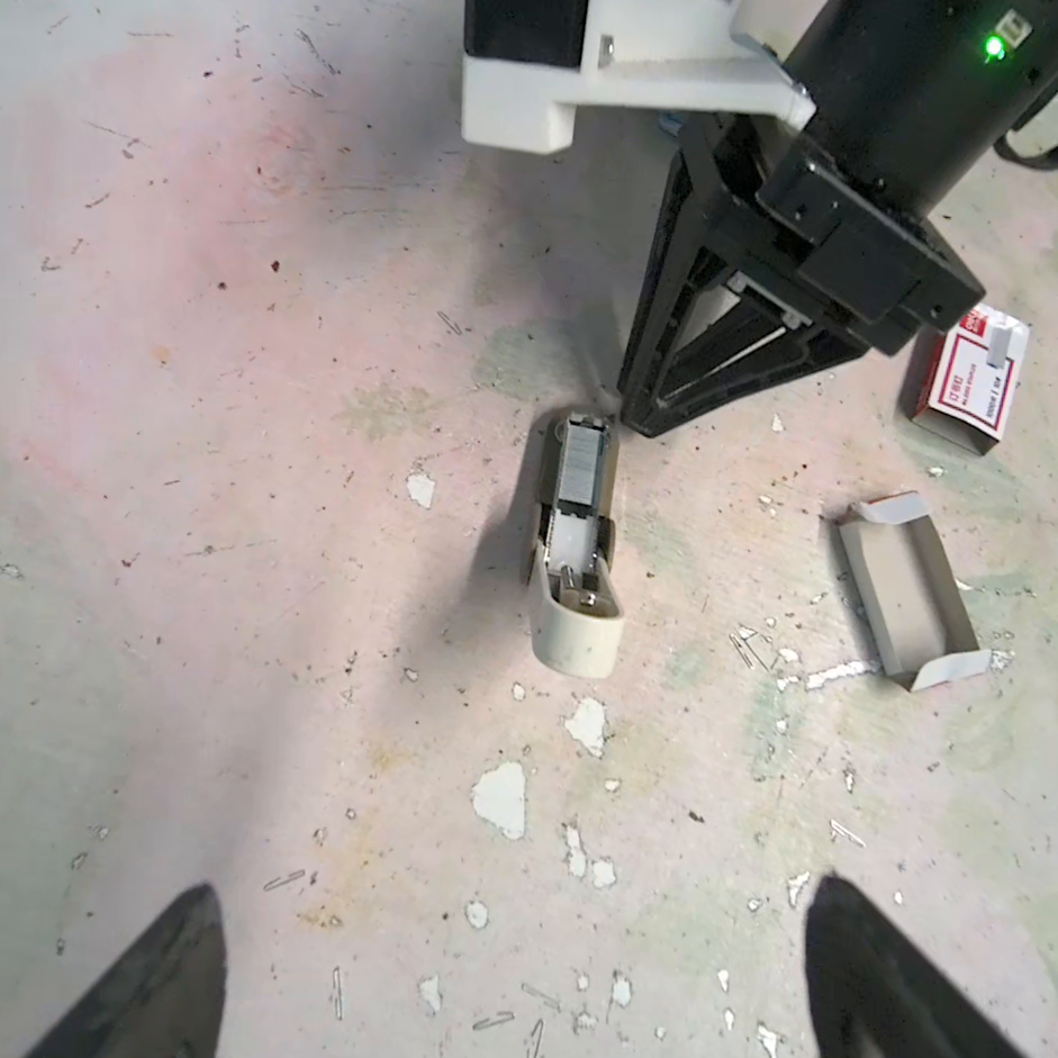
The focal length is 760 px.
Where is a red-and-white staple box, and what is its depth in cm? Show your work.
Location: (970, 389)
Endpoints: (932, 358), (1015, 393)
Span in pixels = sqrt((1015 - 932)^2 + (393 - 358)^2) = 90 px
True span: about 3.3 cm
Distance from the camera = focal length * true span / span in pixels = 760 * 3.3 / 90 = 27.9 cm
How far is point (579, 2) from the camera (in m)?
0.18
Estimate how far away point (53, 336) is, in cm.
27.4
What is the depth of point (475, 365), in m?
0.28
